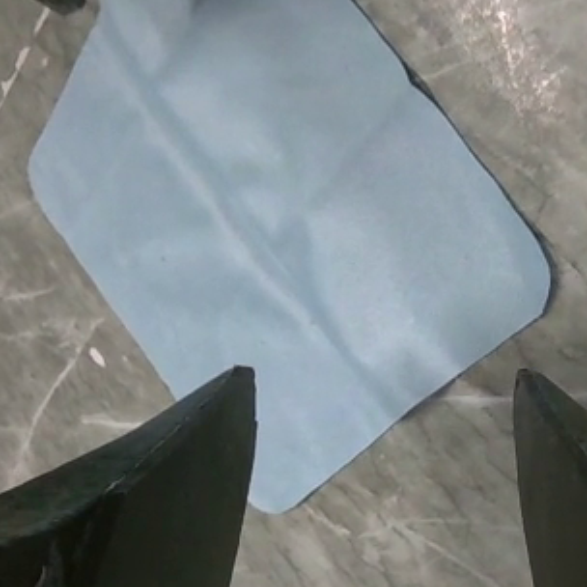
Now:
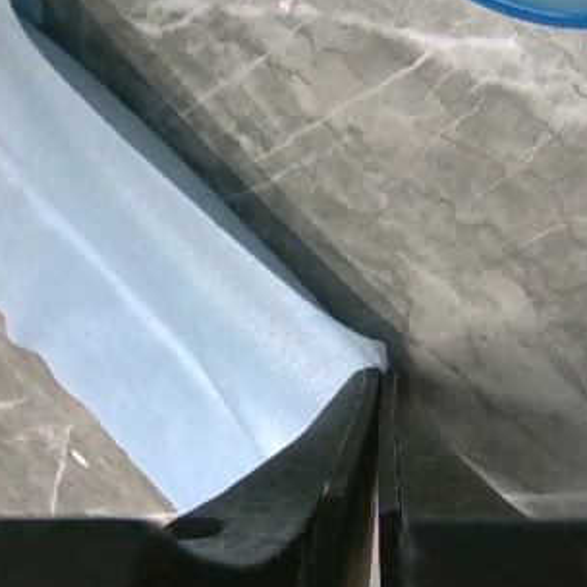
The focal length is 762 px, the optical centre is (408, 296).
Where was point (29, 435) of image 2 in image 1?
[41, 330]
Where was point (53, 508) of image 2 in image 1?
[37, 416]
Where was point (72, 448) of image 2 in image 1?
[91, 346]
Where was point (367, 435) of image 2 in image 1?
on the gripper
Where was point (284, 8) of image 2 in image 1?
out of view
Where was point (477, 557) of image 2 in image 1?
on the gripper
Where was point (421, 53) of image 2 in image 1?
out of view
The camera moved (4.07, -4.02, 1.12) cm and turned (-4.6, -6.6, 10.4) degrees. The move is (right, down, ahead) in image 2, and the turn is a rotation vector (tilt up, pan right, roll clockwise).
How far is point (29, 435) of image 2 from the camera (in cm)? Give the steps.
Match in image 1: (41, 330)
Lens distortion: small
With the camera's turn undone = (41, 330) rotated by (4.6, 6.6, -10.4) degrees = (151, 324)
Parallax in x = 151 - 29 = 122 px
Pixels from centre = 151 - 408 = -257 px
Depth = (focal length * move right - pixels from centre * move ahead) / parallax = (762 * 4.07 - (-257) * 1.12) / 122 = (3101.34 - (-287.84)) / 122 = 3389.18 / 122 = 27.8 cm
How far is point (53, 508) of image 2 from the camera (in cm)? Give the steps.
Match in image 1: (37, 416)
Lens distortion: small
With the camera's turn undone = (37, 416) rotated by (4.6, 6.6, -10.4) degrees = (164, 404)
Parallax in x = 164 - 53 = 111 px
Pixels from centre = 164 - 408 = -244 px
Depth = (focal length * move right - pixels from centre * move ahead) / parallax = (762 * 4.07 - (-244) * 1.12) / 111 = (3101.34 - (-273.28)) / 111 = 3374.62 / 111 = 30.4 cm
